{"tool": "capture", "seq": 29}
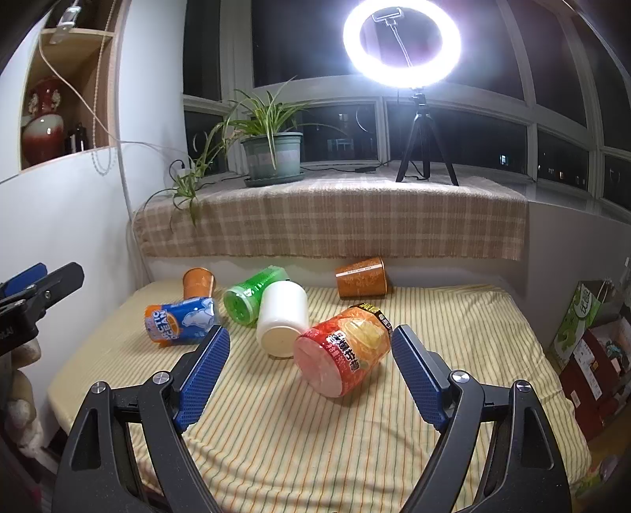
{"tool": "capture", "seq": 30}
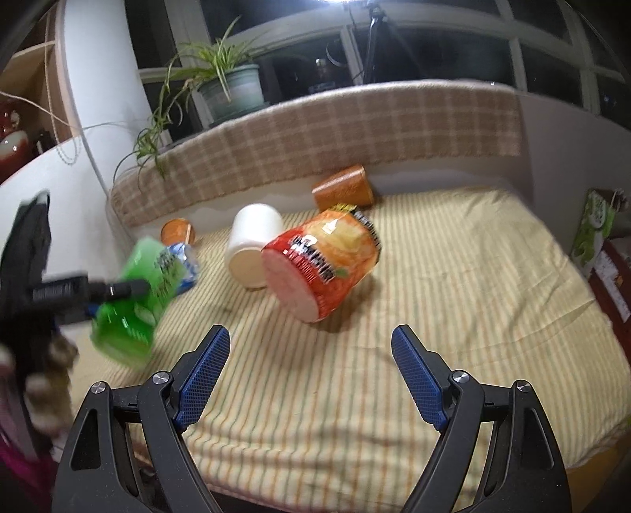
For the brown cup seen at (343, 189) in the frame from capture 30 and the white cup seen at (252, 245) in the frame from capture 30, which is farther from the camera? The brown cup.
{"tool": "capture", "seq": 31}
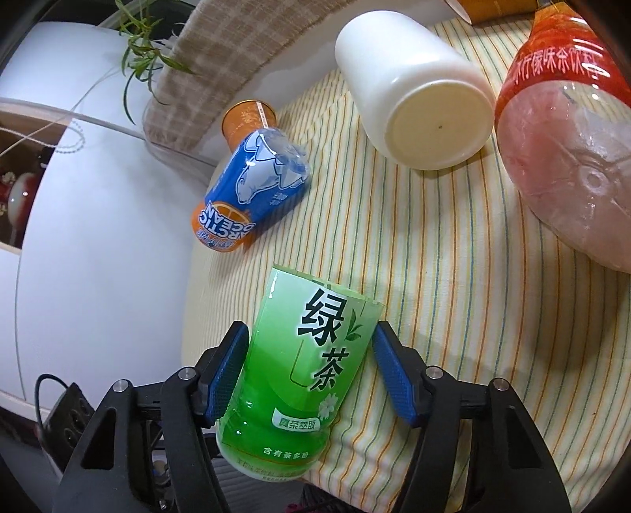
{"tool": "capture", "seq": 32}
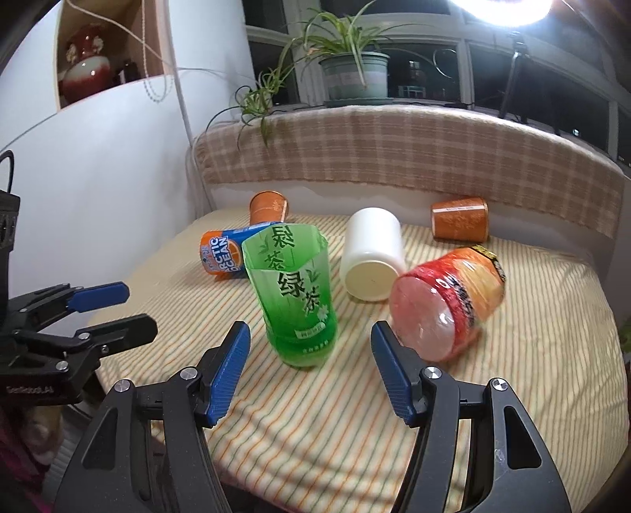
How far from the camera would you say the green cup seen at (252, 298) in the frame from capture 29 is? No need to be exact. 0.36 meters.
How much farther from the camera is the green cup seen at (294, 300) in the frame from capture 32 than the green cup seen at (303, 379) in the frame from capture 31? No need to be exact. 0.06 meters.
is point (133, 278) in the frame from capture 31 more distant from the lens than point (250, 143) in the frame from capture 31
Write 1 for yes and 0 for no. 1
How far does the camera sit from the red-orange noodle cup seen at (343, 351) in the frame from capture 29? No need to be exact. 0.22 meters.
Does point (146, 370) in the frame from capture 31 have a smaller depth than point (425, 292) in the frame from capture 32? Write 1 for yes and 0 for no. 0
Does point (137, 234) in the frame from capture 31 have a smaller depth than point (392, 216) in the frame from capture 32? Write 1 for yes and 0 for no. 0
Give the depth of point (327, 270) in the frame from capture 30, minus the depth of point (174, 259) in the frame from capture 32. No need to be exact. -0.22 meters.
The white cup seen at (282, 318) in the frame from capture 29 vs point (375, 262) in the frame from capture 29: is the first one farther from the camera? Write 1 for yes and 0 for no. 0
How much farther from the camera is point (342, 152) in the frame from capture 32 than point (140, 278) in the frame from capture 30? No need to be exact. 0.20 meters.
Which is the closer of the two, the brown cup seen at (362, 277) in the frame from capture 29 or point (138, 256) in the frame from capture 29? The brown cup seen at (362, 277) in the frame from capture 29.
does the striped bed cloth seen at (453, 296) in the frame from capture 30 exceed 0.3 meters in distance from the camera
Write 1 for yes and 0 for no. 0
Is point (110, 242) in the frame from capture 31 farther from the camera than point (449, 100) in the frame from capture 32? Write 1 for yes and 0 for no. 0
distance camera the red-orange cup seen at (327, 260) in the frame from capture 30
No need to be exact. 0.19 meters.
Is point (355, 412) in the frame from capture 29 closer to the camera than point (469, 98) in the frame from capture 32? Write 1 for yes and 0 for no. 1
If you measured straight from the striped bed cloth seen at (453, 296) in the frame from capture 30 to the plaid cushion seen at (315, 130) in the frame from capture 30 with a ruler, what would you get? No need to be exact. 0.30 meters.
